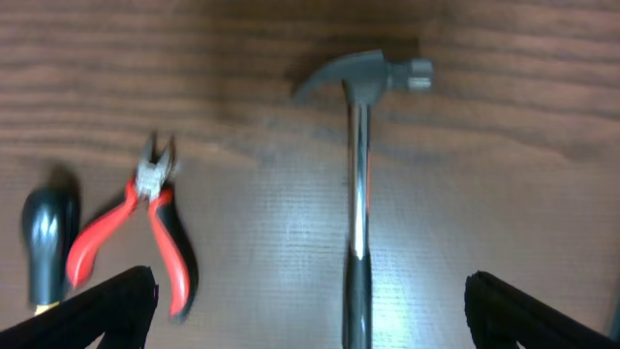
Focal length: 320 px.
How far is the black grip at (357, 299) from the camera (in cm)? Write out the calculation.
True span ≈ 1.6 cm
Opposite edges: (344, 299), (371, 299)
Span in pixels = 371 − 344 = 27 px
Depth = focal length × true span ÷ span in pixels = 320 × 1.6 ÷ 27 = 19.0 cm
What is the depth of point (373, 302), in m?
0.190
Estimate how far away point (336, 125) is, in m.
0.164
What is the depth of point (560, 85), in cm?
15.3
